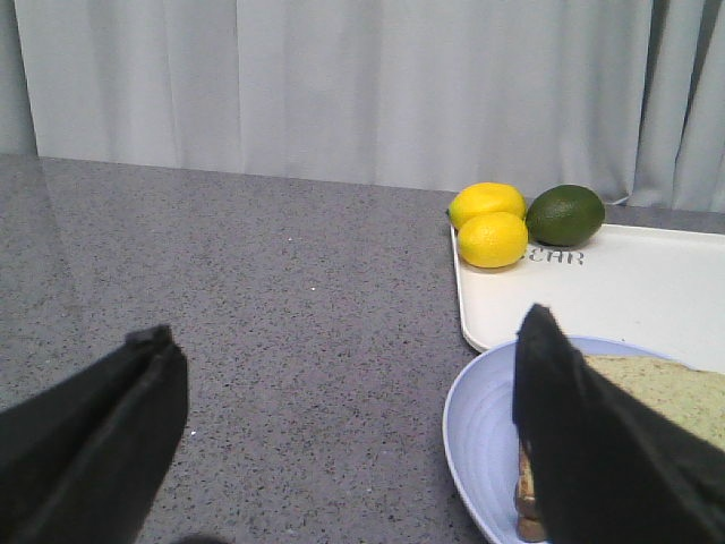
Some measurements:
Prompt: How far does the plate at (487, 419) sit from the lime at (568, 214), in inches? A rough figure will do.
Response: Around 11 inches, point to point.

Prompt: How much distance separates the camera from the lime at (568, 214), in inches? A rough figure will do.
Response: The camera is 23 inches from the lime at (568, 214).

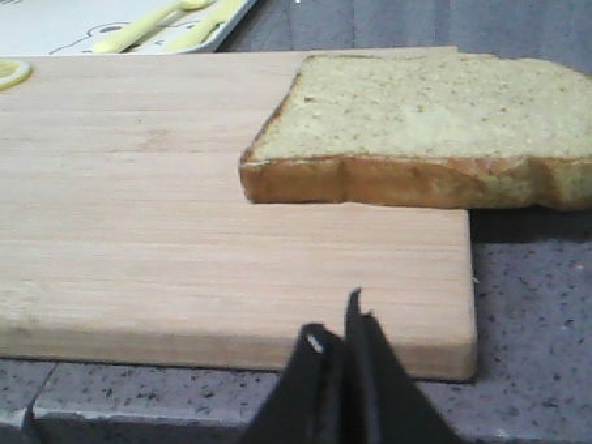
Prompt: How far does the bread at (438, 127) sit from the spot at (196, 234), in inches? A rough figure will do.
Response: Around 4 inches, point to point.

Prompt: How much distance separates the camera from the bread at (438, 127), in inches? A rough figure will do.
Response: The camera is 10 inches from the bread at (438, 127).

